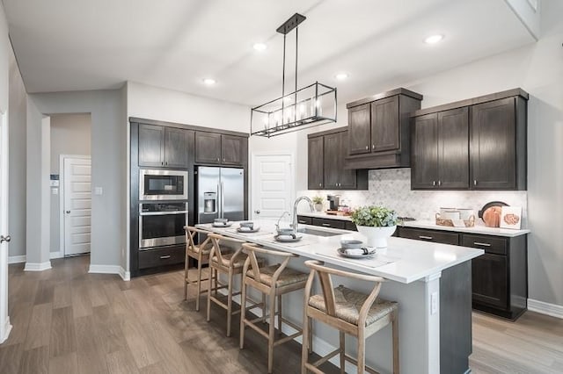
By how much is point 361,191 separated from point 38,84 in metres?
5.42

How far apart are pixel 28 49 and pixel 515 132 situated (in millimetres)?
5605

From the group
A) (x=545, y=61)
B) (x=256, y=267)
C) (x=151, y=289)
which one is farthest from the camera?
(x=151, y=289)

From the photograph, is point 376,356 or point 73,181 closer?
point 376,356

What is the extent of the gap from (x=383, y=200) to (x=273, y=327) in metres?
3.22

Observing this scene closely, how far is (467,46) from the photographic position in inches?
135

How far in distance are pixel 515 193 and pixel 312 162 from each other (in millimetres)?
3205

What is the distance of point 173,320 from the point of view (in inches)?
123

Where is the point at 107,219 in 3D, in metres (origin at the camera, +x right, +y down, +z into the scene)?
(-2.87, 0.53, 4.99)

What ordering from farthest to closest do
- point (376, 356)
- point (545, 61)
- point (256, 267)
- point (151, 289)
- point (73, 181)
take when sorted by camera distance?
point (73, 181)
point (151, 289)
point (545, 61)
point (256, 267)
point (376, 356)

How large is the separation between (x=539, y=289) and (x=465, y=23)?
296cm

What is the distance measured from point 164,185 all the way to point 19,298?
2268 mm

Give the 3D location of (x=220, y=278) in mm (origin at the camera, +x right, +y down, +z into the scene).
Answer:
(-817, 1229, 4043)

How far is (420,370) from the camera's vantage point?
182 centimetres

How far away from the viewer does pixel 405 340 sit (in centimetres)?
191

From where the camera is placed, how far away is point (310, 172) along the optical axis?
233 inches

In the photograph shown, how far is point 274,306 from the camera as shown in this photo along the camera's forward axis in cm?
229

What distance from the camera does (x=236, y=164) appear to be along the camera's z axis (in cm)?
566

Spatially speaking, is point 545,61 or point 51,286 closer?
point 545,61

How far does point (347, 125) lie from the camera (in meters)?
5.04

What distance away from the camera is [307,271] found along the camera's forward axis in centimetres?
266

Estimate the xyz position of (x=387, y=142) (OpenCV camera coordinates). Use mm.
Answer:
(1483, -621, 4230)

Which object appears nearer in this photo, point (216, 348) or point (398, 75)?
point (216, 348)
